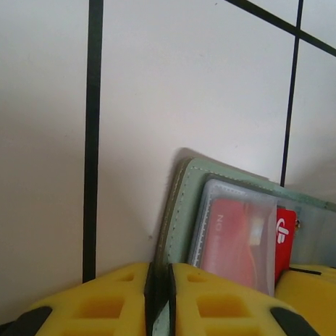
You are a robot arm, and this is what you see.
From the camera's point of view, is pixel (x=66, y=128) or the card holder near (x=245, y=192) farther away?
Answer: the card holder near (x=245, y=192)
farther from camera: pixel (x=326, y=32) than pixel (x=19, y=71)? Return a boolean.
Answer: true
What's the z-distance of pixel (x=135, y=297) from the camera?
Answer: 6.8 cm
Who is nearer to the camera, pixel (x=145, y=241) or pixel (x=335, y=140)?
Answer: pixel (x=145, y=241)
